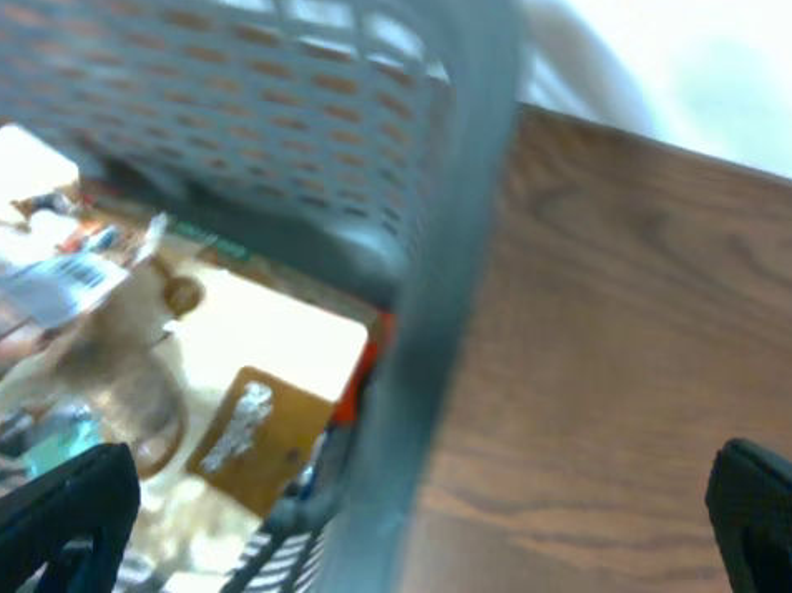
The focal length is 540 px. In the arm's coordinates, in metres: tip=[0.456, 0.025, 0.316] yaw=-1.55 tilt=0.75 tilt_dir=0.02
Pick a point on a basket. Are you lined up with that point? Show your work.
Basket: pixel (294, 118)
Spot straight below the gripper: (426, 483)
Offset right in the picture ≈ -0.077 m
Offset up in the picture ≈ 0.197 m
Picture right, in the arm's axes = (cos(yaw), sin(yaw)) = (cos(-1.55), sin(-1.55)) = (0.021, -1.000)
Picture up, in the arm's axes = (-sin(yaw), cos(yaw)) = (1.000, 0.021)
Move = offset right · picture right + offset up · picture up = -0.077 · (0.021, -1.000) + 0.197 · (1.000, 0.021) = (0.195, 0.081) m
Goal = tip + move = (0.456, 0.025) + (0.195, 0.081) = (0.651, 0.106) m
Distance to move = √(0.195² + 0.081²) = 0.211 m
Lined up (within 0.02 m)? 0.211 ≥ 0.02, so no
